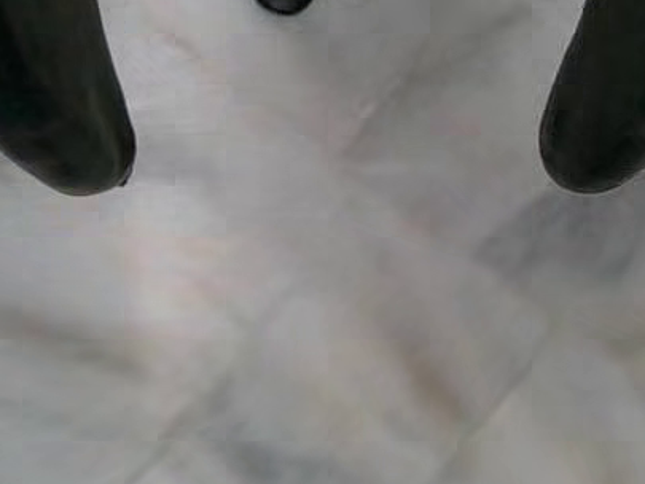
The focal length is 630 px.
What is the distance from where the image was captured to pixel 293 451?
68.9 cm

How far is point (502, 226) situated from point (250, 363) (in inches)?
12.00

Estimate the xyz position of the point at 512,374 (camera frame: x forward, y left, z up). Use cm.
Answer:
(72.8, -21.9, -15.4)

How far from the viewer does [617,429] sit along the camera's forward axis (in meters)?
0.80

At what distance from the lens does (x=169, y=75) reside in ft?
1.95

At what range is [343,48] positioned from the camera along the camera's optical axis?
611mm

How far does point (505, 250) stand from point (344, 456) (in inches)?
11.29

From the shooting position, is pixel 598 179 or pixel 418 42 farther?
pixel 418 42

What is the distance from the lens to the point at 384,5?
1.990 ft

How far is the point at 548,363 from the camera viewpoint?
74.3cm

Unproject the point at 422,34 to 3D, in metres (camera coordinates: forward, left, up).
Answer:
(0.616, -0.099, 0.207)

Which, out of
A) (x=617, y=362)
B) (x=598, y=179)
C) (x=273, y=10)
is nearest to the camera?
(x=598, y=179)

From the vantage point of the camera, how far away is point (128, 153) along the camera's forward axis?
108mm

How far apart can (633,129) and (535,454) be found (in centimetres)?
77.2

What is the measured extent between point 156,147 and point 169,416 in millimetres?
281

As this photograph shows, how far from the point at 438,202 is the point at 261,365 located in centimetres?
25.2

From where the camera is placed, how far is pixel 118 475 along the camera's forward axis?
67.4cm

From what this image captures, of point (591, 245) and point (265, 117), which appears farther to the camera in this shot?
point (591, 245)

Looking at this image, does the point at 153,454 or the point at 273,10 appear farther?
the point at 153,454

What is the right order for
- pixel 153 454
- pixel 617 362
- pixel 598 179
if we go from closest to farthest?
1. pixel 598 179
2. pixel 153 454
3. pixel 617 362

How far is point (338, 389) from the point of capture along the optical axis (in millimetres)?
680

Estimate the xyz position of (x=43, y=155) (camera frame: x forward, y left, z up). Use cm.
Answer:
(8.5, 3.8, 1.2)

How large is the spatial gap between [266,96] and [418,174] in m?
0.17
